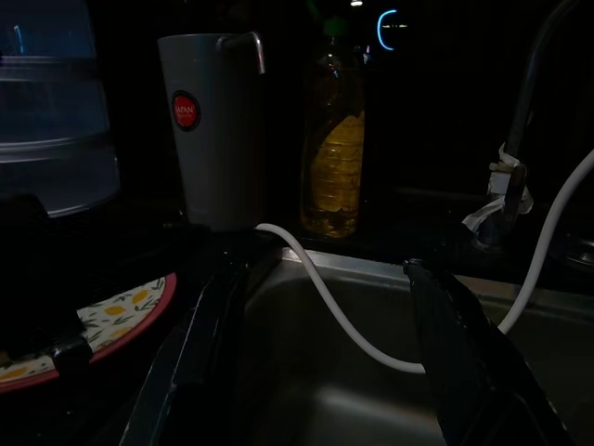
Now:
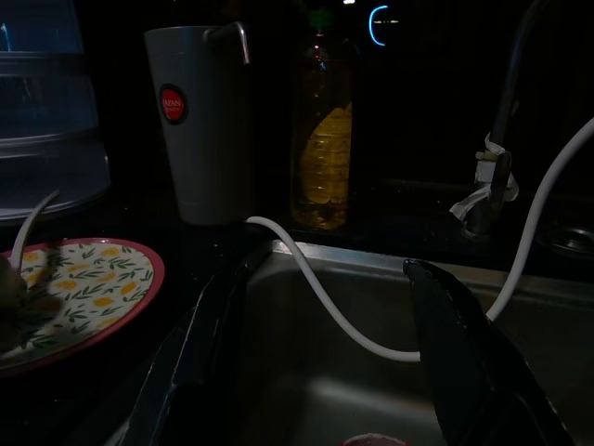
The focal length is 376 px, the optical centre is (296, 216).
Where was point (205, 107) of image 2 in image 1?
[217, 114]
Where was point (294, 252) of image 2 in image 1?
[304, 260]
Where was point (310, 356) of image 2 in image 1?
[318, 365]
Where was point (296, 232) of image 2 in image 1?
[306, 240]
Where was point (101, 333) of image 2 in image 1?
[114, 343]
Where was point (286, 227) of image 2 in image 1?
[296, 234]
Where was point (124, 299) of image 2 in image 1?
[136, 308]
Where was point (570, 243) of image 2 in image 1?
[584, 257]
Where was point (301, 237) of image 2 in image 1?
[310, 245]
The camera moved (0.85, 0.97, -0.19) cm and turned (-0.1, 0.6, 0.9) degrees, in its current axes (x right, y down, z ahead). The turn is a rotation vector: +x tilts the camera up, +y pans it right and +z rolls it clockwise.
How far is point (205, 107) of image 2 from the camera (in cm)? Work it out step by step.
Same point in image 1: (217, 114)
Lens distortion: small
Corrected for the turn = (217, 114) rotated by (0.1, -0.6, -0.9) degrees = (211, 114)
Parallax in y = 114 − 107 = 7 px, too small to triangulate
Estimated depth ≈ 44.0 cm
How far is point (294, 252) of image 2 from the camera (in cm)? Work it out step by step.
Same point in image 1: (304, 260)
Lens distortion: small
Corrected for the turn = (304, 260) rotated by (0.1, -0.6, -0.9) degrees = (301, 259)
Parallax in x = 301 − 294 = 7 px, too small to triangulate
Estimated depth ≈ 46.7 cm
